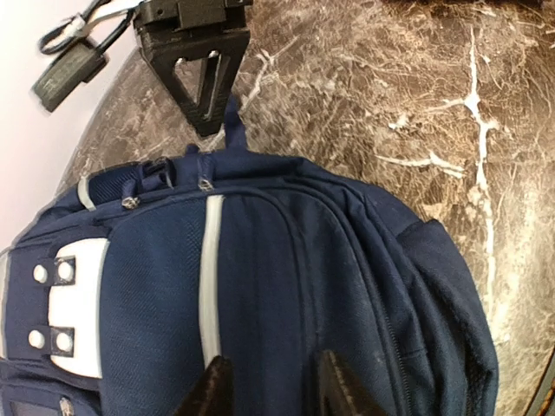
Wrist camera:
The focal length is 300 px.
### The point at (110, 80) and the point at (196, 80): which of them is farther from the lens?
The point at (110, 80)

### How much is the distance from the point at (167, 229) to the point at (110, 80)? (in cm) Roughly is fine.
About 52 centimeters

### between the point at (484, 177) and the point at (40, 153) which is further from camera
The point at (40, 153)

